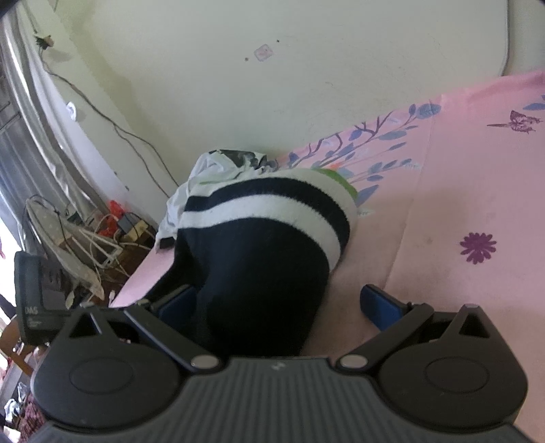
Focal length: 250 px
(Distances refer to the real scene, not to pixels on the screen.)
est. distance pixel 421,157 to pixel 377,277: 160 mm
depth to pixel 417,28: 241 mm
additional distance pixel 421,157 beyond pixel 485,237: 114 mm
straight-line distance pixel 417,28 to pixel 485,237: 320 mm
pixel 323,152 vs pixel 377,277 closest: pixel 377,277
